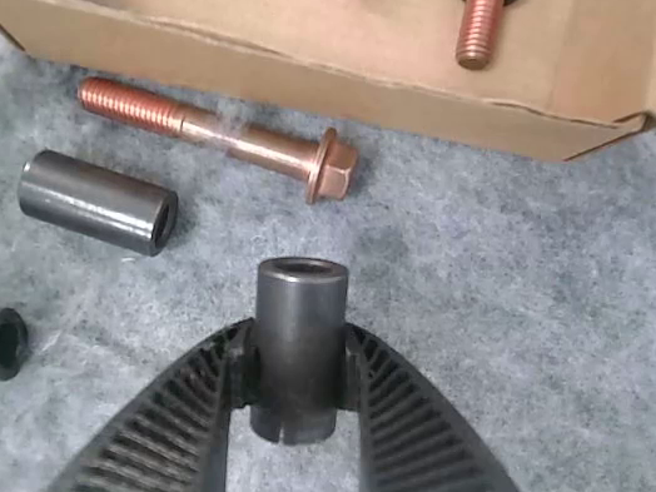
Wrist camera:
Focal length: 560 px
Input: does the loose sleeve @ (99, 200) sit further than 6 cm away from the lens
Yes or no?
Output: yes
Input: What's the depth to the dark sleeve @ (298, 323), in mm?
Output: Its depth is about 110 mm.
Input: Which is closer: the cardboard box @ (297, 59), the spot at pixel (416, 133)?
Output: The cardboard box @ (297, 59).
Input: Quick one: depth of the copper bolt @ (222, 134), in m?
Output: It's 0.147 m away.
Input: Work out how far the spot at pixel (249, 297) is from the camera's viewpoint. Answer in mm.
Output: Estimated at 152 mm.
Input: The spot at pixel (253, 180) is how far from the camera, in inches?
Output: The camera is 6.1 in from the spot at pixel (253, 180).
